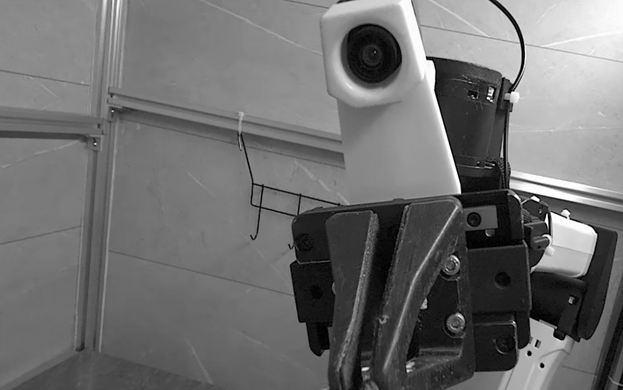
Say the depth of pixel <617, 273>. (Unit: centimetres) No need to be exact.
Approximately 65 centimetres
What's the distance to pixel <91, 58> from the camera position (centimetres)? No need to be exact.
Approximately 90 centimetres
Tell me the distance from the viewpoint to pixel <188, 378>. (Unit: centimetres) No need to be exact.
Approximately 88 centimetres
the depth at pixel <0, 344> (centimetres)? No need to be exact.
Approximately 82 centimetres
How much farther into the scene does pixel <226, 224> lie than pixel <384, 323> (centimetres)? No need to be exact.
Approximately 78 centimetres
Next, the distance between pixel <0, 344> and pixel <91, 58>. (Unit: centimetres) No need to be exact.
Approximately 49 centimetres
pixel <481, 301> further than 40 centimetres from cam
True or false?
False
